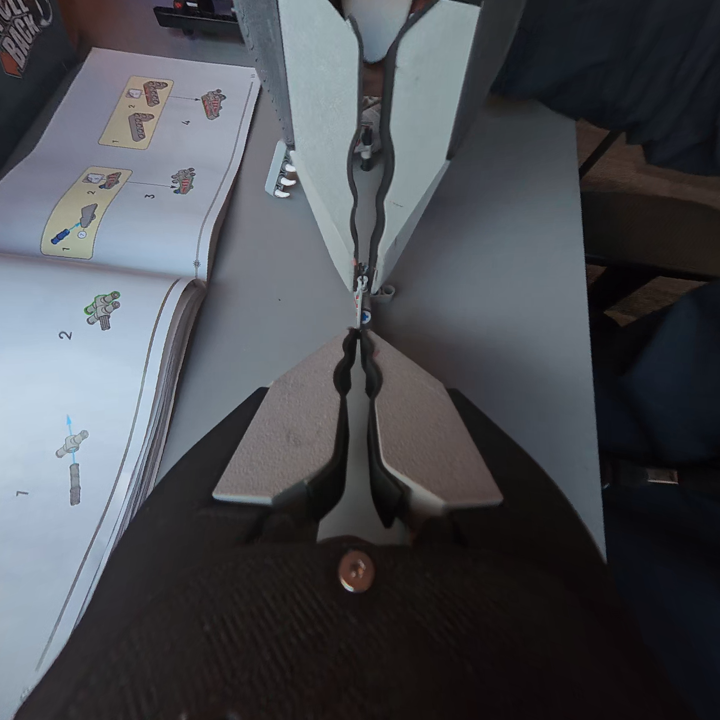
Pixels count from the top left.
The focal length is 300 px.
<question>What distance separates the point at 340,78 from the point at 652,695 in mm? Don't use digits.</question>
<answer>One hundred sixty-one millimetres.</answer>
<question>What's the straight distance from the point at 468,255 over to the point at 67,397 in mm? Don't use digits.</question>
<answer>Two hundred twenty-six millimetres.</answer>
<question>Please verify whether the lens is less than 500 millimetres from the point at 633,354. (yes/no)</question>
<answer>Yes.</answer>
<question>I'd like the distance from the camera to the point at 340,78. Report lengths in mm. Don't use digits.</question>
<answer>One hundred three millimetres.</answer>
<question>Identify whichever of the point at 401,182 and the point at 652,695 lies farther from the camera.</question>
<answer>The point at 401,182.</answer>
